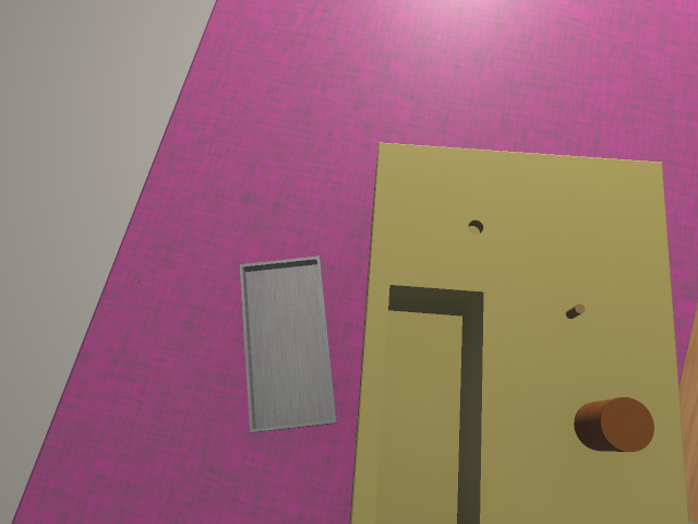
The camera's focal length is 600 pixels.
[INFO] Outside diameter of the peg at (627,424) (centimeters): 2
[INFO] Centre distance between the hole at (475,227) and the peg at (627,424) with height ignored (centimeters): 10
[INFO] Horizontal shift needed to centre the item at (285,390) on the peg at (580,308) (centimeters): 13
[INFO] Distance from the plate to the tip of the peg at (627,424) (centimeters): 3
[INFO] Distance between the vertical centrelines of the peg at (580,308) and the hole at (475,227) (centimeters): 6
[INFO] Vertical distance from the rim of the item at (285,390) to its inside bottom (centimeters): 1
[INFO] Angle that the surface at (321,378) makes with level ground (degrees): 0
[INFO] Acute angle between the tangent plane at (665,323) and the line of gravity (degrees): 90
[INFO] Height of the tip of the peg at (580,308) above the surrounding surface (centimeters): 1
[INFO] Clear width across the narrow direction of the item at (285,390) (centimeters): 4
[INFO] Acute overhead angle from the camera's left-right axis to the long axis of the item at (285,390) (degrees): 84
